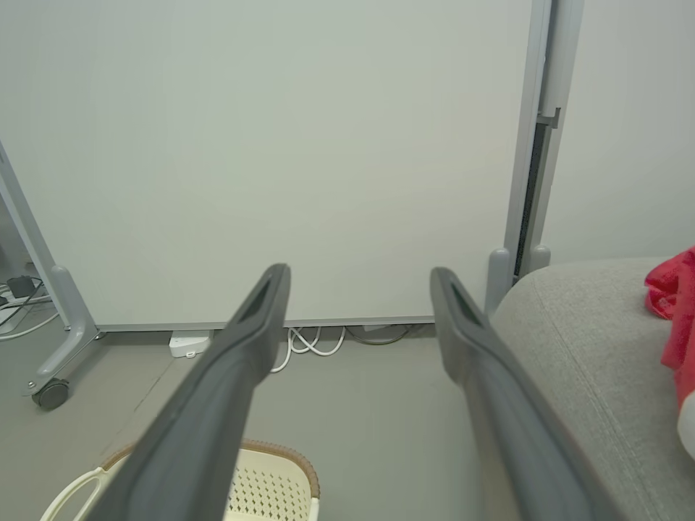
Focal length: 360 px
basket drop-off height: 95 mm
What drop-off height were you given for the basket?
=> The basket drop-off height is 95 mm.
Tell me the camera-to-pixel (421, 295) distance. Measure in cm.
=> roughly 75.0 cm
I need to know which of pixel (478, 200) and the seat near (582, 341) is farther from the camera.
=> pixel (478, 200)
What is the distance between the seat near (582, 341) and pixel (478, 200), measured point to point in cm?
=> roughly 38.4 cm
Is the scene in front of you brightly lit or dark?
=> It is fairly brightly lit, with soft, even light.
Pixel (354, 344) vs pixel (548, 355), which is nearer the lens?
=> pixel (548, 355)
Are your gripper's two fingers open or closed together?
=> They are open, with a clear gap between them.
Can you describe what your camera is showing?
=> My two grey gripper fingers point towards large white boards on a grey floor, with a cream basket below, white cables behind, and a grey padded surface with red fabric on the right.
